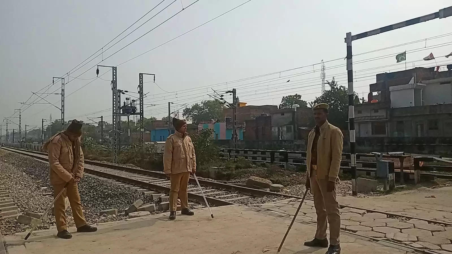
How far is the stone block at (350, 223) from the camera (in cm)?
618.4
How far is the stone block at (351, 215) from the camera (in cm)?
672.3
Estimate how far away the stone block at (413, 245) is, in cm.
488.3
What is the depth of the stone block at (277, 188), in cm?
1028.9
